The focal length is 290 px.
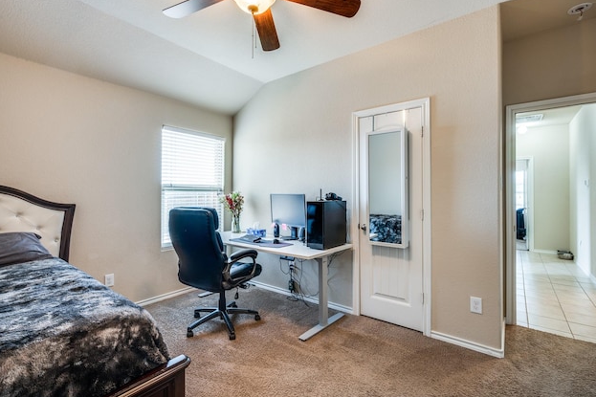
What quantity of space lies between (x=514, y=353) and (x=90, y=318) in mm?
2792

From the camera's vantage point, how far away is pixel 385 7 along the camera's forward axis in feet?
7.39

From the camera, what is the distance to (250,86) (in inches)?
146

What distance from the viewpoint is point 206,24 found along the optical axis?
2478 mm

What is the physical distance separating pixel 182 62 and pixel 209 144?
1.16m

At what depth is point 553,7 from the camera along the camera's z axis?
87.1 inches

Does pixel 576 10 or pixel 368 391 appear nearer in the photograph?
pixel 368 391

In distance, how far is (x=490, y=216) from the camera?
2.21 m

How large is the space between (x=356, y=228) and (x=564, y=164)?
535cm

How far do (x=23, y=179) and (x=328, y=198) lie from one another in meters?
2.70

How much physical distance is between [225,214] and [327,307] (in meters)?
2.07

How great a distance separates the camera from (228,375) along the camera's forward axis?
6.46 feet

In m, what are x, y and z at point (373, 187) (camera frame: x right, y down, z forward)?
(0.74, -0.10, 2.80)

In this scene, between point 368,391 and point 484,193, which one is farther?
point 484,193

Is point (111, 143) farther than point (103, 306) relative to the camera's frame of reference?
Yes

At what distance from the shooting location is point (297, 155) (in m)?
3.43

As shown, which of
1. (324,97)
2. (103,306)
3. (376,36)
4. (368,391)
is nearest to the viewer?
(103,306)

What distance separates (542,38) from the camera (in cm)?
257

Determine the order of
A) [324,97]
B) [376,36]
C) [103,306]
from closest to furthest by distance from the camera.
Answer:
1. [103,306]
2. [376,36]
3. [324,97]

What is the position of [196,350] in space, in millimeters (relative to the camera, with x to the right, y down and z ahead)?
(-803, 1205, 2273)

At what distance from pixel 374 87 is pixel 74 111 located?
288 centimetres

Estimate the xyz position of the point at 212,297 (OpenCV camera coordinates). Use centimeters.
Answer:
(-102, 118, 344)

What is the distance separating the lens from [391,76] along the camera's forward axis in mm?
2698
